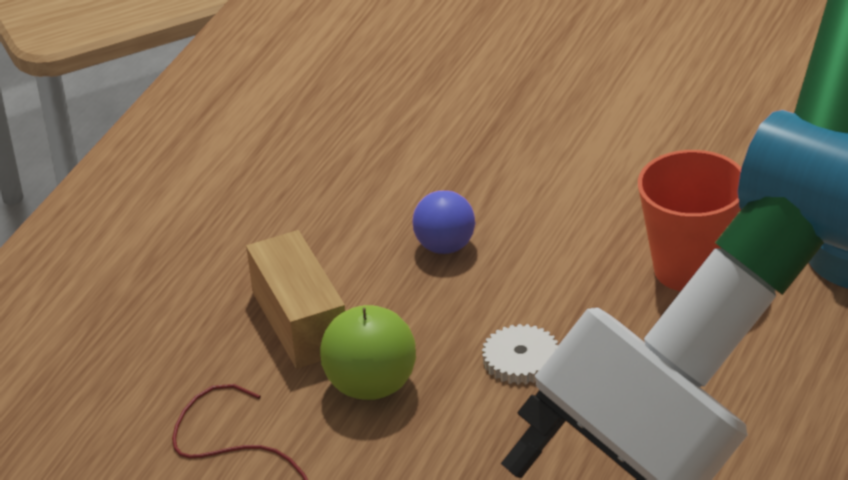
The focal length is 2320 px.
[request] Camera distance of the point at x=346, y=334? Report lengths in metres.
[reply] 1.67 metres.
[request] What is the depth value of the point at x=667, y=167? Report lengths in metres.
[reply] 1.78 metres.
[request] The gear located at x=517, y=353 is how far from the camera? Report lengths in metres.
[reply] 1.74 metres.
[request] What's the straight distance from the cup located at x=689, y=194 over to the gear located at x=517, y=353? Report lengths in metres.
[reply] 0.19 metres.
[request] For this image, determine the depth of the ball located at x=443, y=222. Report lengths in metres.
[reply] 1.80 metres.
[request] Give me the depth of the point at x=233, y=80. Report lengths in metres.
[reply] 2.05 metres.
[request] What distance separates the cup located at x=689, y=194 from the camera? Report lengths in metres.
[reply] 1.80 metres.
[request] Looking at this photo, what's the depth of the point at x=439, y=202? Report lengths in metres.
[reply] 1.81 metres.
